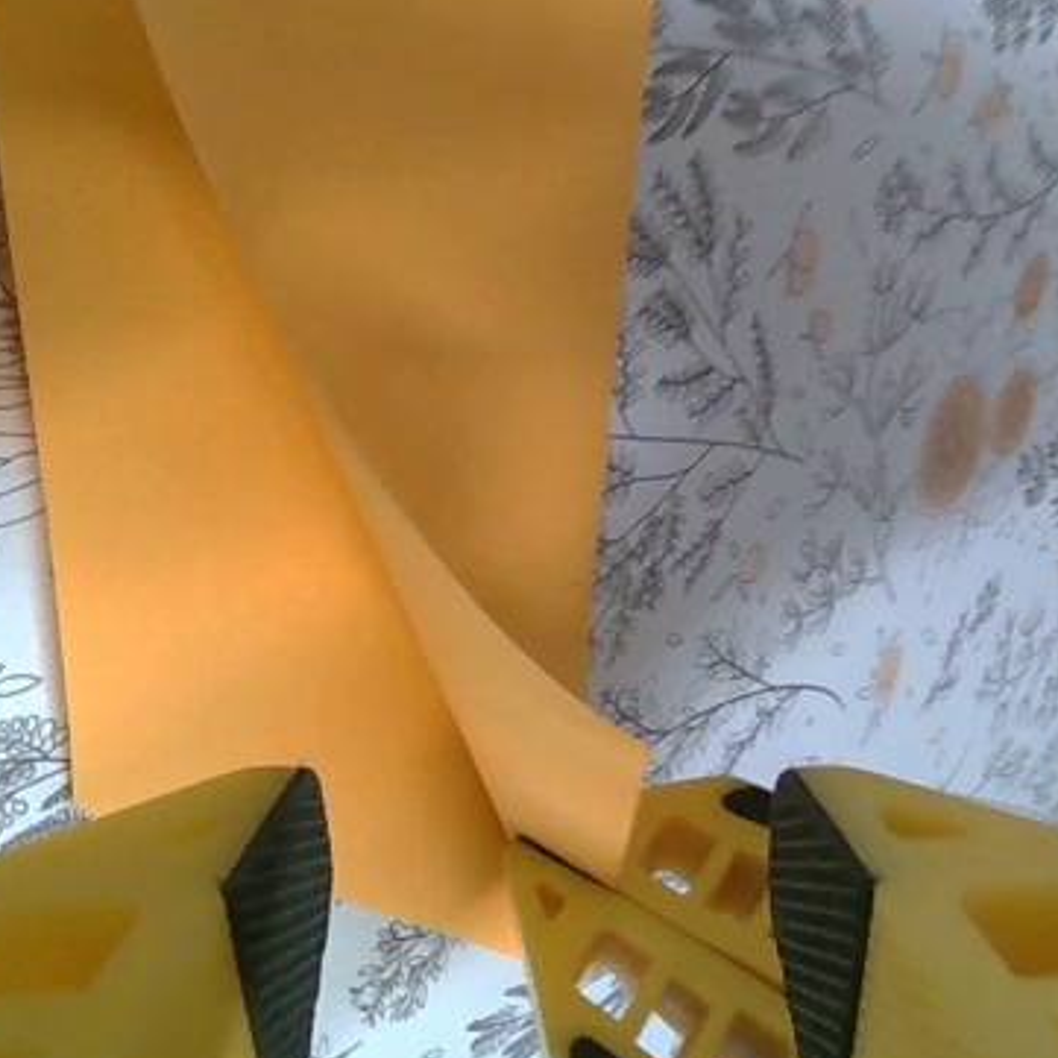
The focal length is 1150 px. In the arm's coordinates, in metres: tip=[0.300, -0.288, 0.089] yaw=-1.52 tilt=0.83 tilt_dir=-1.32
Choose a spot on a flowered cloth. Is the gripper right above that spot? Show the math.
Flowered cloth: at (904, 282)
Where the gripper would land: (129, 567)
Gap right in the picture ≈ 0.201 m
Gap up in the picture ≈ 0.004 m
Picture right, in the arm's axes = (cos(yaw), sin(yaw)) = (cos(-1.52), sin(-1.52)) = (0.051, -0.999)
Picture up, in the arm's axes = (-sin(yaw), cos(yaw)) = (0.999, 0.051)
Move = gap right × picture right + gap up × picture up = 0.201 × (0.051, -0.999) + 0.004 × (0.999, 0.051) = (0.014, -0.201) m
Goal = tip + move = (0.300, -0.288) + (0.014, -0.201) = (0.314, -0.489) m
Length of the move = √(0.014² + (-0.201)²) = 0.201 m
Lined up (within 0.02 m)? 0.201 ≥ 0.02, so no
